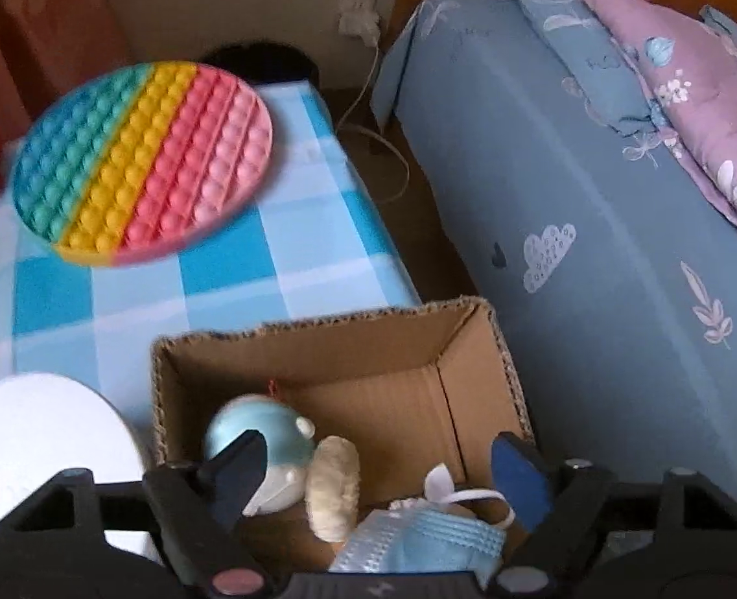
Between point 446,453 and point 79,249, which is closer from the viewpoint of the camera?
point 446,453

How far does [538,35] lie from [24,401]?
0.933 m

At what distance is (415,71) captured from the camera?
0.884 m

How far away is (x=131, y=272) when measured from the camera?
266 millimetres

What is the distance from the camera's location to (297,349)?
0.643 feet

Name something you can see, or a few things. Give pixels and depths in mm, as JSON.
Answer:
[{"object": "cream fabric hair scrunchie", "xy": [335, 486], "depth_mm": 173}, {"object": "blue face mask", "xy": [426, 545], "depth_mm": 142}, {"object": "brown cardboard box", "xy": [321, 337], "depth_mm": 192}]

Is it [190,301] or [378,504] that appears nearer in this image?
[378,504]

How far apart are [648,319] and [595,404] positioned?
151 millimetres

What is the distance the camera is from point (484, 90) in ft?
2.307

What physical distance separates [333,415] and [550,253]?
19.83 inches

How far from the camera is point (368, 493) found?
0.709 feet

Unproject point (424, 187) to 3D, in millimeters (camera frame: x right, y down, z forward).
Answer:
(127, -260, 1090)

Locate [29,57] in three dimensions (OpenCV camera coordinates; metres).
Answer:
(-0.458, -0.334, 0.471)

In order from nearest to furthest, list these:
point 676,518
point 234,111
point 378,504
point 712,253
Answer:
point 676,518 < point 378,504 < point 234,111 < point 712,253

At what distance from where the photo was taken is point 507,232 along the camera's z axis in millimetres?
721

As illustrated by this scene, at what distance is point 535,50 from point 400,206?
1.491ft

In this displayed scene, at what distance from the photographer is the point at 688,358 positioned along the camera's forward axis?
45.5 cm

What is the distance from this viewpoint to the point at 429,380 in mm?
249
